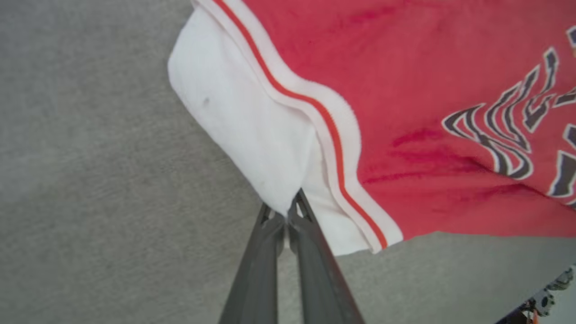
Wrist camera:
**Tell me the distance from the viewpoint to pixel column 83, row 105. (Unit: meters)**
~0.103 m

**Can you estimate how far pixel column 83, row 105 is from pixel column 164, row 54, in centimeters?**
~4.6 cm

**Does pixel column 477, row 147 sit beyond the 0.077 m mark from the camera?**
yes

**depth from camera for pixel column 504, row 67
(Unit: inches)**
~5.5 in

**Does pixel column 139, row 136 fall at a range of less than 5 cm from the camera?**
no

